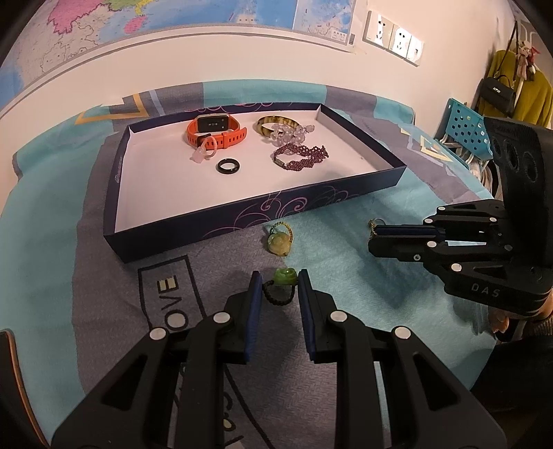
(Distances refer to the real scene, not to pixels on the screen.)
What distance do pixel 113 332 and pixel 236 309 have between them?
90 mm

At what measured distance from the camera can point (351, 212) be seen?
0.623 feet

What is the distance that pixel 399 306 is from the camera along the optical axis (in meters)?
0.13

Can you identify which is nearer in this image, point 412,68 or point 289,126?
point 289,126

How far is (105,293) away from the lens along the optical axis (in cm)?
10.4

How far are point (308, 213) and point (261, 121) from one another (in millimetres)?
173

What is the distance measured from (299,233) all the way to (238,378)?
0.11 meters

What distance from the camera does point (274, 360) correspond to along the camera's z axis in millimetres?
102

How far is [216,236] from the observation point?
0.15 m

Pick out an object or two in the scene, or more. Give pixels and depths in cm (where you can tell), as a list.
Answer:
- black cord (283,278)
- dark blue tray (194,225): 13.0 cm
- black ring (228,167)
- blue perforated chair (463,131)
- gold cord (280,242)
- orange watch (216,133)

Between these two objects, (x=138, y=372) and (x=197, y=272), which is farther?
(x=197, y=272)

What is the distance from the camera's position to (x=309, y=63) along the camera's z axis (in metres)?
0.34

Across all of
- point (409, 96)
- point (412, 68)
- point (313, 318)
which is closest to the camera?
point (313, 318)

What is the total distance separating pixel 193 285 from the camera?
125 millimetres

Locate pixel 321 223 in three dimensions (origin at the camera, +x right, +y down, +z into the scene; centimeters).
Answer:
(3.6, 0.1, 17.5)

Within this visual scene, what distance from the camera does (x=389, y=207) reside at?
20.5cm

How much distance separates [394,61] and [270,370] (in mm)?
664

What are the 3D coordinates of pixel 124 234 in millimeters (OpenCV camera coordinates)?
(-95, 7, 105)
